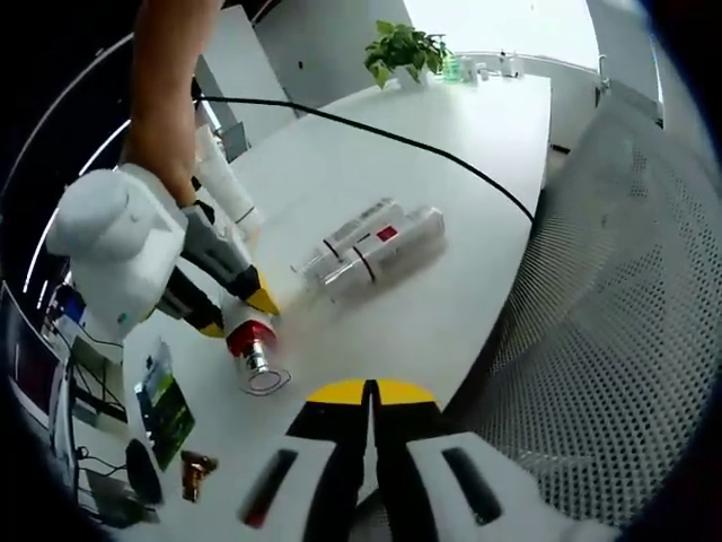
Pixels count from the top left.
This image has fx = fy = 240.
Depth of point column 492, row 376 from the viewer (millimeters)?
130 mm.
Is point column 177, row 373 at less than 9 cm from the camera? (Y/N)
N.
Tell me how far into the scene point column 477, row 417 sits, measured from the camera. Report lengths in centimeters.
11.7 cm.
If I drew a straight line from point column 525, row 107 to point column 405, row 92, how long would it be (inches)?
20.7 in.
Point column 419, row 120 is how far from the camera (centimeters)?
45.9 cm.
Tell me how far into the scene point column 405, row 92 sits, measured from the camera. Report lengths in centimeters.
75.9 cm.
